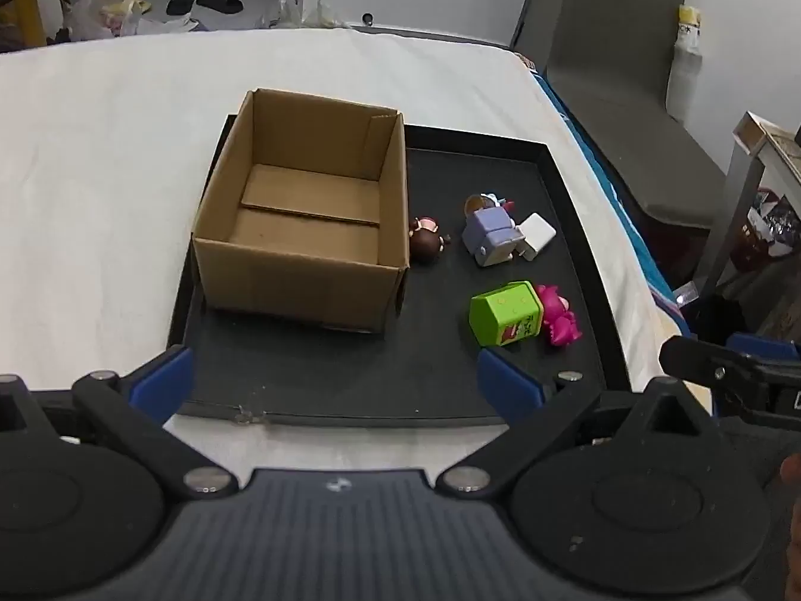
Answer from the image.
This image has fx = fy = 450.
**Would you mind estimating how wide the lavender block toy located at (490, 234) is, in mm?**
55 mm

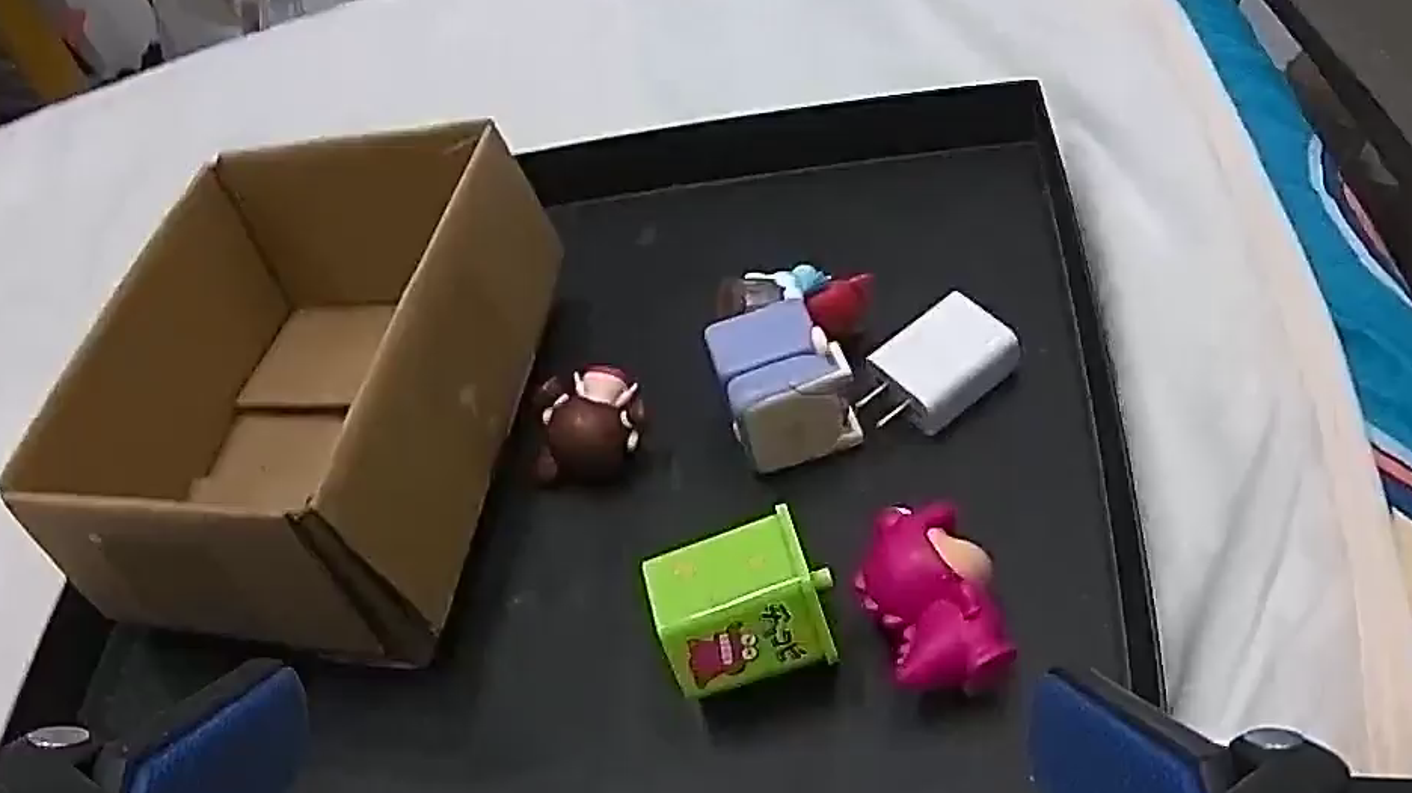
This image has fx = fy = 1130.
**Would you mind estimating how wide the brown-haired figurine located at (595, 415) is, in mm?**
38 mm

